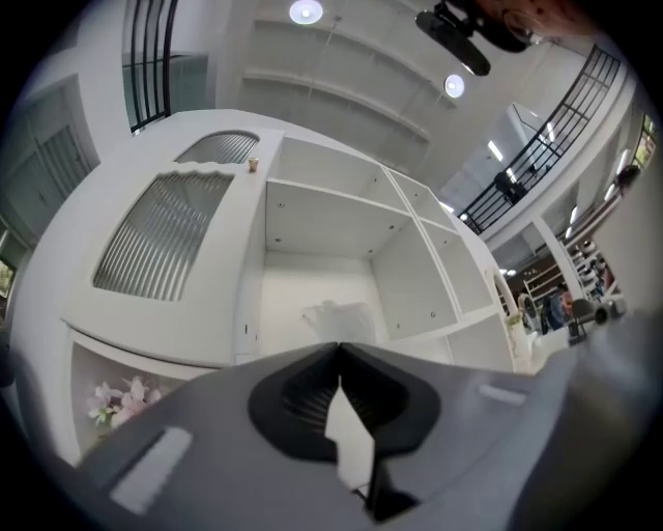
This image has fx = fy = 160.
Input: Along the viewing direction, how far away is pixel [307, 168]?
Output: Roughly 0.56 meters
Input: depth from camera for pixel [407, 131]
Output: Roughly 3.30 meters
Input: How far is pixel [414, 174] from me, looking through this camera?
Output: Roughly 4.48 meters
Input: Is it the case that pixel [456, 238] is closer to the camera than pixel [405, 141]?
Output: Yes
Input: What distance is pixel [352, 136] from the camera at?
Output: Roughly 3.52 meters
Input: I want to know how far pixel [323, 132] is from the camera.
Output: Roughly 3.35 meters
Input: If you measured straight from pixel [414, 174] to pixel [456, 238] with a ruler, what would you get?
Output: Roughly 5.38 meters
